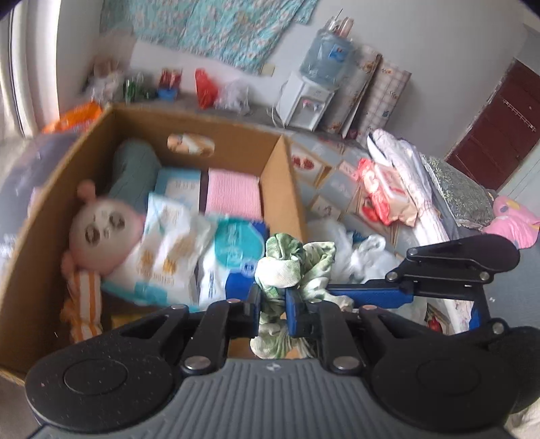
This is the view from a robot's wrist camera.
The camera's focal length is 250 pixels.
Q: How much greater is the camera distance to the wet-wipe pack at (381, 199) than to the open cardboard box at (280, 176)?
A: 19.5 centimeters
Q: How much distance separates the camera from the round-faced plush doll at (101, 226)?
A: 22.9 centimeters
Q: From the camera's viewpoint, is the spot at pixel (245, 148) closer in than the green cushion at (135, 169)?
A: No
Q: Between the crumpled green-and-white cloth at (294, 260) and the spot at pixel (434, 89), which is at greater depth?
A: The spot at pixel (434, 89)
Q: Depth reading at the spot at pixel (342, 322)?
A: 8.2 centimeters
Q: Estimate the distance between the camera and the spot at pixel (67, 249).
A: 22.9 centimeters
